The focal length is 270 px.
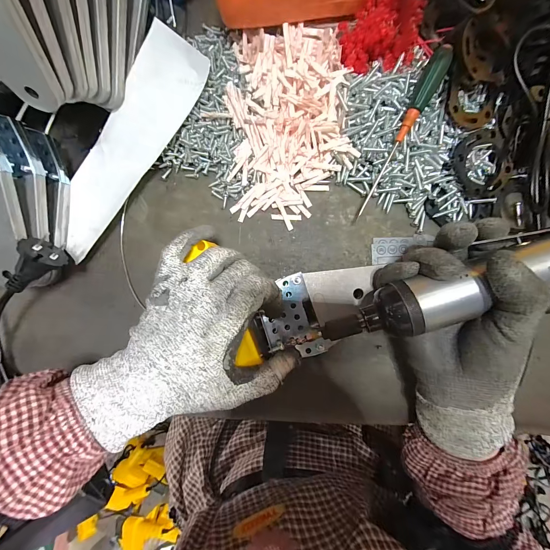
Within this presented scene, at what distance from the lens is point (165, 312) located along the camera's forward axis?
186mm

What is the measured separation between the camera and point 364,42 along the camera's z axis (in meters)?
0.228

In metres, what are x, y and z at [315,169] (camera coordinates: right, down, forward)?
(0.039, -0.101, 0.257)

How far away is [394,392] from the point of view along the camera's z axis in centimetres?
25.1

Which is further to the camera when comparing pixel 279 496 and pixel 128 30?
pixel 279 496

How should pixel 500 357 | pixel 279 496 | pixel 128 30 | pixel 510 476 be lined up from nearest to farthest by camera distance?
pixel 500 357, pixel 510 476, pixel 128 30, pixel 279 496

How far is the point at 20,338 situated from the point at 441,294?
376 millimetres

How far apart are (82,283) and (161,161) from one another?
0.146 m

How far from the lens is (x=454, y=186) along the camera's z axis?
0.248m

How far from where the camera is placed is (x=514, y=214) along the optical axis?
254 millimetres

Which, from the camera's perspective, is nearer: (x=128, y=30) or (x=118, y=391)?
(x=118, y=391)

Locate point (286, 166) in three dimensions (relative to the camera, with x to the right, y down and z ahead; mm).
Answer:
(11, -104, 255)

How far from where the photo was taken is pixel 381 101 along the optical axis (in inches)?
9.25

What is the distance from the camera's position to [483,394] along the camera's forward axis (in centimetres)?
18.4

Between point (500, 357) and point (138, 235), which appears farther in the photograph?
point (138, 235)

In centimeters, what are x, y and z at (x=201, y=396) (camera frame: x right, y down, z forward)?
(-5.1, 8.4, 18.4)

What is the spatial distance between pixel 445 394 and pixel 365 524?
0.123 meters

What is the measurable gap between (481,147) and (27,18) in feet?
1.127

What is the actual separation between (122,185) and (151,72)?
0.347 ft

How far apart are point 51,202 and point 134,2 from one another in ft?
0.611

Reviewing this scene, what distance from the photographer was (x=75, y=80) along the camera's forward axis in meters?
0.200

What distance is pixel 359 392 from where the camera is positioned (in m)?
0.251

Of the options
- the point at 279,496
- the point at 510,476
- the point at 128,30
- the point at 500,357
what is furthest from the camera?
the point at 279,496
